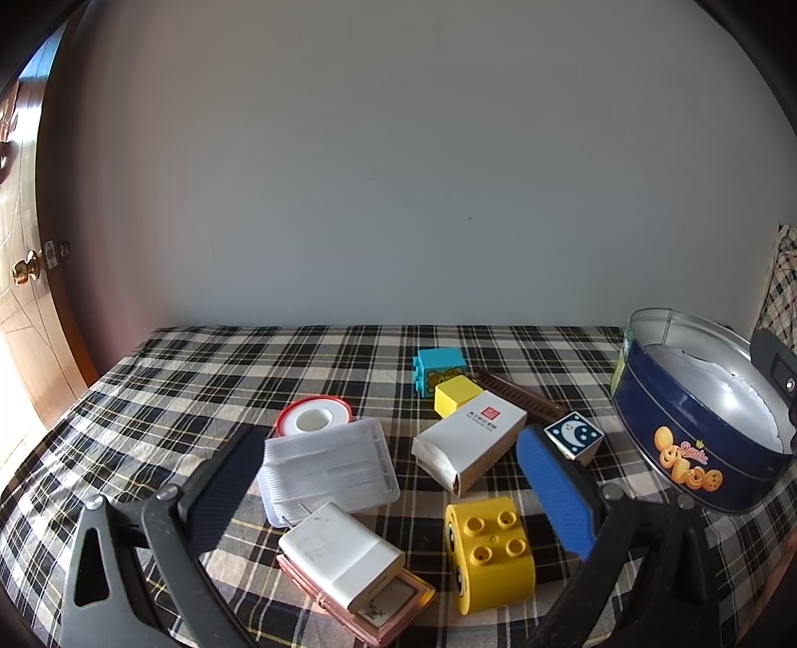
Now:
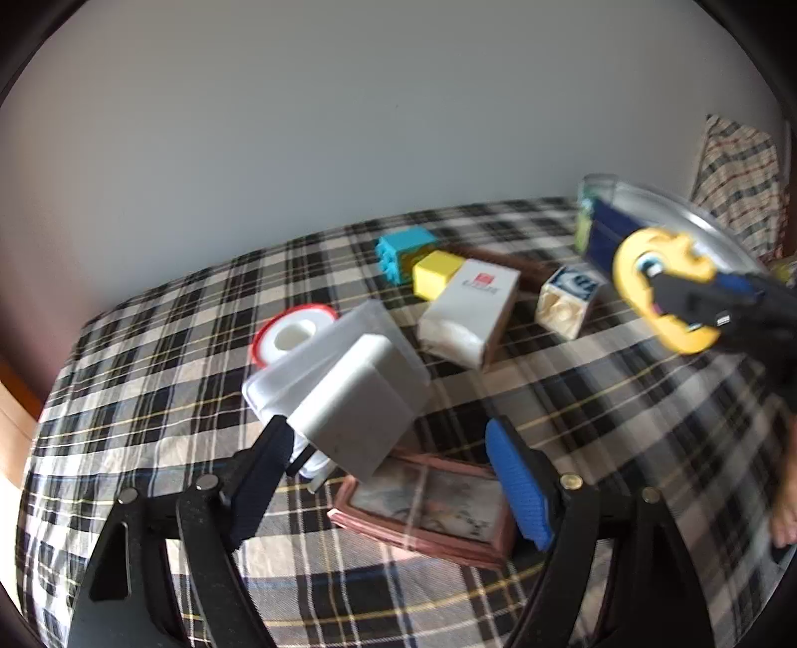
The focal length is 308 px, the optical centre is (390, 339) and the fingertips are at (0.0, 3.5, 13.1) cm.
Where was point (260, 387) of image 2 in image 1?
[269, 449]
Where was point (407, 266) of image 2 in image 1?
[432, 384]
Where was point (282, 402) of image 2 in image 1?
[280, 466]
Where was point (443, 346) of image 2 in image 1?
[428, 465]
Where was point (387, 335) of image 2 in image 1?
[374, 448]
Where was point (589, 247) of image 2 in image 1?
[618, 390]
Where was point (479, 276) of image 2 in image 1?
[486, 410]
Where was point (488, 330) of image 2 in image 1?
[467, 464]
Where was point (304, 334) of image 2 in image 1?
[323, 419]
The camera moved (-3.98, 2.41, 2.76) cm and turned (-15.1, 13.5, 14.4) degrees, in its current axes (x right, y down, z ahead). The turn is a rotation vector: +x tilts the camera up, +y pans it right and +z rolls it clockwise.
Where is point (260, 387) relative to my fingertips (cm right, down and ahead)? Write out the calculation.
In image 1: (269, 449)
Lens distortion: too large to triangulate
Depth ≈ 13.1 cm
Right of the camera ≈ -6.0 cm
Down from the camera ≈ 2.2 cm
From the fingertips = (right, down, depth) − fingertips = (-6.0, 2.2, 13.1) − (0.0, 3.5, 13.1) = (-6.0, -1.3, 0.0) cm
Between the fingers? no
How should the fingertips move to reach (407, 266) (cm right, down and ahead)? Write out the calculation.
In image 1: (432, 384)
Lens distortion: small
Without the rotation = (432, 384) rotated by (15.1, -13.5, -14.4) degrees = (359, 300)
Shift in x = 359 − 407 = -48 px
Pixels from centre = 359 − 390 = -31 px
Depth = (focal length × move right − pixels from centre × move ahead) ÷ shift = (308 × (-3.98) − (-31) × 2.76) ÷ (-48) = (-1225.84 − (-85.56)) ÷ (-48) = -1140.28 ÷ (-48) = 23.8 cm
Right of the camera ≈ 1.3 cm
Down from the camera ≈ -5.8 cm
From the fingertips = (right, down, depth) − fingertips = (1.3, -5.8, 23.8) − (0.0, 3.5, 13.1) = (1.3, -9.3, 10.7) cm
Between the fingers? no
